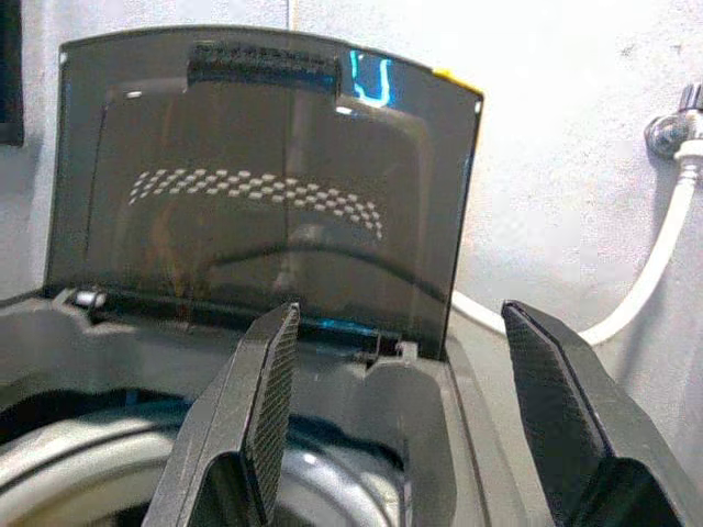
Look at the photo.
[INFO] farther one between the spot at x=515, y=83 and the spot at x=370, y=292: the spot at x=515, y=83
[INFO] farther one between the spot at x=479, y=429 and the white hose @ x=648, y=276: the white hose @ x=648, y=276
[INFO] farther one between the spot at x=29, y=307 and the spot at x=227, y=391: the spot at x=29, y=307
